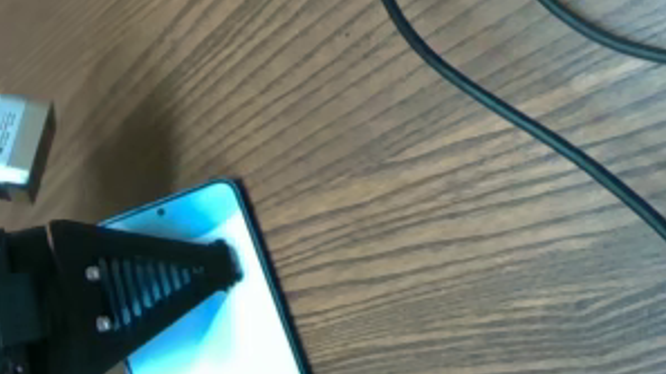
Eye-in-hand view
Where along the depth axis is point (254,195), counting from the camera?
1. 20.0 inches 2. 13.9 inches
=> 2
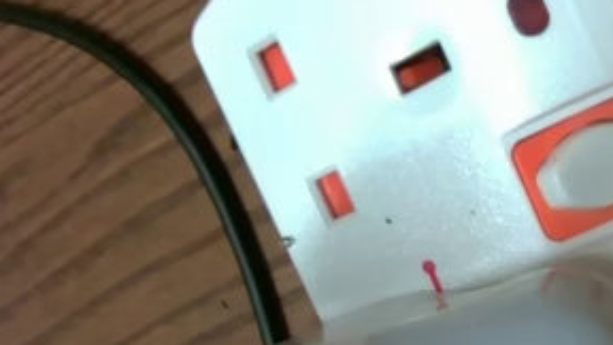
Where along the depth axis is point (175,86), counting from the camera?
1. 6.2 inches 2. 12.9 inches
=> 1
